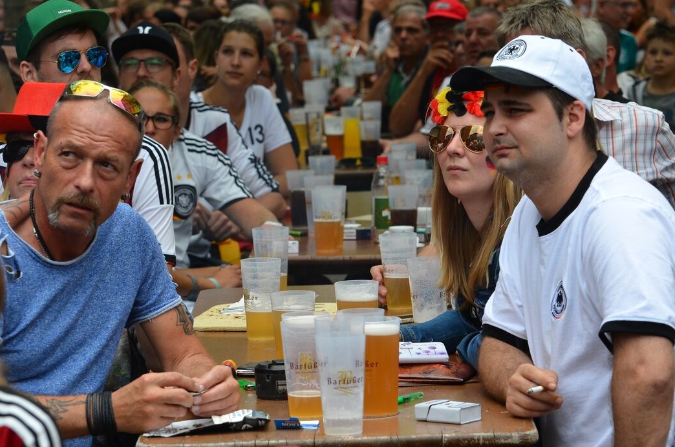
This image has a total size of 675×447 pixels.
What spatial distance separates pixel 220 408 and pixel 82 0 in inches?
375

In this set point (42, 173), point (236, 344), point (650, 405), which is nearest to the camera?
point (650, 405)

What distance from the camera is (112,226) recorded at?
10.8 feet

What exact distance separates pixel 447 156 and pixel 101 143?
135 cm

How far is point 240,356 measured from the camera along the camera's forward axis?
11.8ft

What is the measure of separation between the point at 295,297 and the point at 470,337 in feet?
2.09

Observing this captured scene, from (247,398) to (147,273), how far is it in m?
0.58

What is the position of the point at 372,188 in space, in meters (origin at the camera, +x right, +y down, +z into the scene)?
(0.22, -0.21, 6.19)

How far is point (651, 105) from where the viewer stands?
7946 mm

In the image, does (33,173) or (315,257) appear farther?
(315,257)

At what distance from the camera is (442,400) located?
2.98m

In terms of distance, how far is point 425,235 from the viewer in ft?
17.6

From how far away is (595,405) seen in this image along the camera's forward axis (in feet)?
9.33

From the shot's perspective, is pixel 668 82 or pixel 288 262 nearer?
pixel 288 262

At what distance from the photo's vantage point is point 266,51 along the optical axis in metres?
9.54

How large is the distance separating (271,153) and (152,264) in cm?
454

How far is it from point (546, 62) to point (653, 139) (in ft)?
5.40

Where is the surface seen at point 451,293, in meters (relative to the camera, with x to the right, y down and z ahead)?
(0.43, 0.26, 3.84)

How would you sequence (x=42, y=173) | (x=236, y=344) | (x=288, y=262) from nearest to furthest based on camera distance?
(x=42, y=173) → (x=236, y=344) → (x=288, y=262)

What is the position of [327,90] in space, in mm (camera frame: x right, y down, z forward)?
(-114, -1512, 11492)

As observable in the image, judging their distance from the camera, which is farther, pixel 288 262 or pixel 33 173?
pixel 288 262

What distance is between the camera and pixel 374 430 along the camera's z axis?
278 centimetres

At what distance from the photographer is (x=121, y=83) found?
6.32 m
